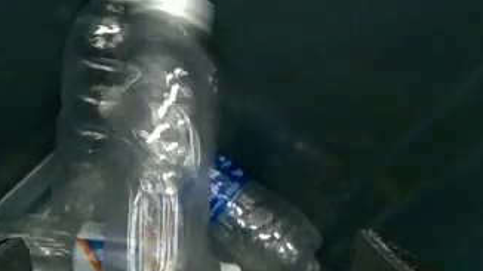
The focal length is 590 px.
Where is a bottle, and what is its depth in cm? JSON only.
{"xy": [264, 233], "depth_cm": 48.0}
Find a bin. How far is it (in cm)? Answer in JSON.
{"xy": [436, 91], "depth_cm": 32.2}
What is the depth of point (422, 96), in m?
0.331
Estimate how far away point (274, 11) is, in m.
0.358
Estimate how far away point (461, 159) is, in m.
0.312
